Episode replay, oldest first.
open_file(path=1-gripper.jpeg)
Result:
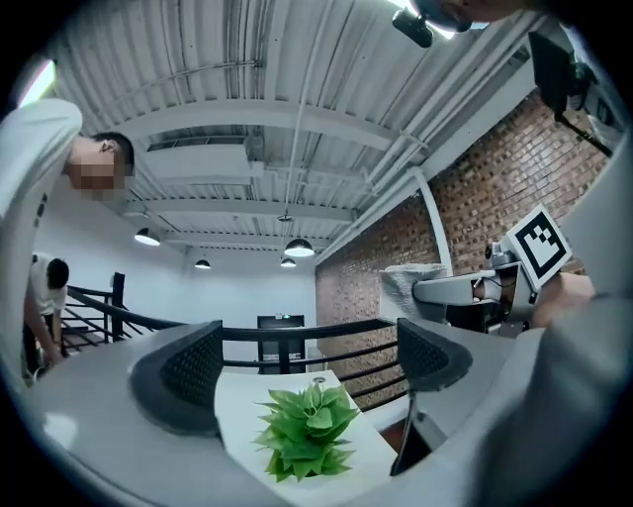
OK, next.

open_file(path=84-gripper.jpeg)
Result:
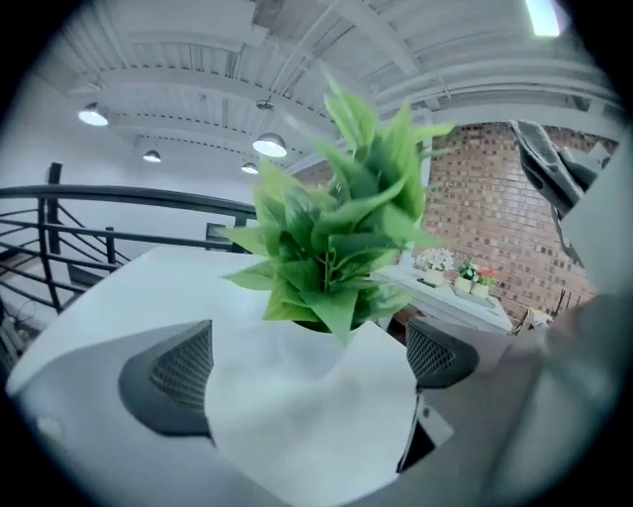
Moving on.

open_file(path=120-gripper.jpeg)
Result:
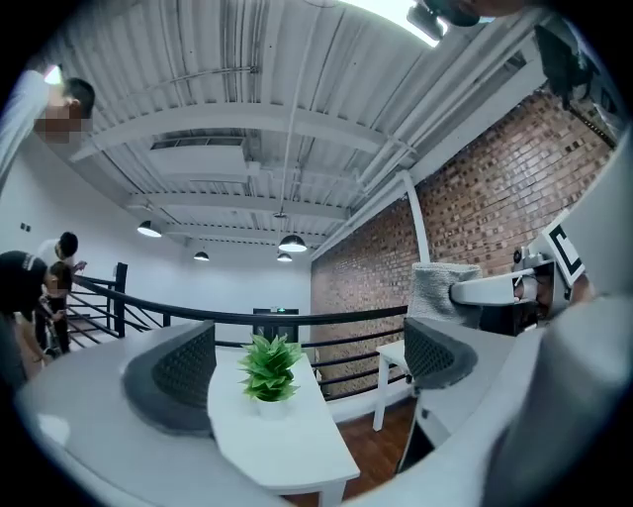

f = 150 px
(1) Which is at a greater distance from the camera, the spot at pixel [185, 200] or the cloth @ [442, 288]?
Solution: the spot at pixel [185, 200]
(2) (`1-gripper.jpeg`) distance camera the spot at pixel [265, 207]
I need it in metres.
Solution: around 2.79 m
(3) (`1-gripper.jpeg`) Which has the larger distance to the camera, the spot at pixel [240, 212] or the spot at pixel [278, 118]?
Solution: the spot at pixel [240, 212]
